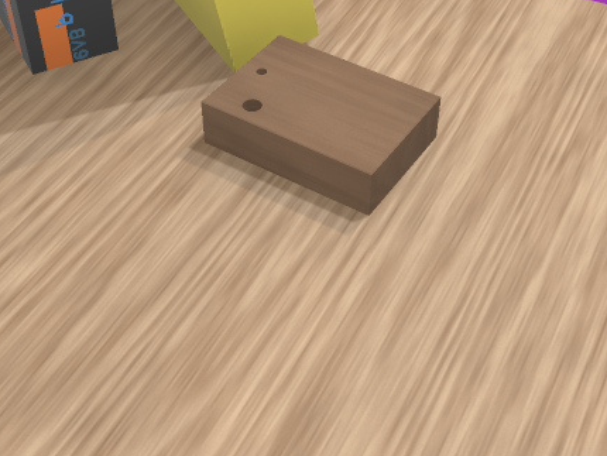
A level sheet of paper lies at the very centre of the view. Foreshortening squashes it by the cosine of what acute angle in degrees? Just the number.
44
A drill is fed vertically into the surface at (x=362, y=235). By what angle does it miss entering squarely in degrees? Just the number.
0
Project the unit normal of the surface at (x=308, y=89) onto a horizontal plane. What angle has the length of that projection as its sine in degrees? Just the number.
0
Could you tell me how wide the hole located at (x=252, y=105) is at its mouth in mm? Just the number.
9
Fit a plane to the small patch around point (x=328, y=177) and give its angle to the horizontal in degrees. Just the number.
90
